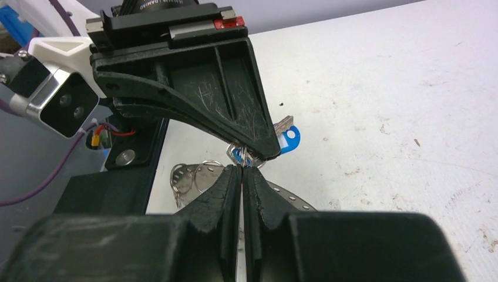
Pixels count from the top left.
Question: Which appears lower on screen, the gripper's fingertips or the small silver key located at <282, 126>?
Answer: the gripper's fingertips

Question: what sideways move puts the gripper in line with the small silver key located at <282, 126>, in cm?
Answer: right by 2.7 centimetres

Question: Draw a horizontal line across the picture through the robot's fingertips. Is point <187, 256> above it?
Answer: no

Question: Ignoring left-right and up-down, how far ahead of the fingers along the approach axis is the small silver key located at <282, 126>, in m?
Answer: roughly 0.037 metres

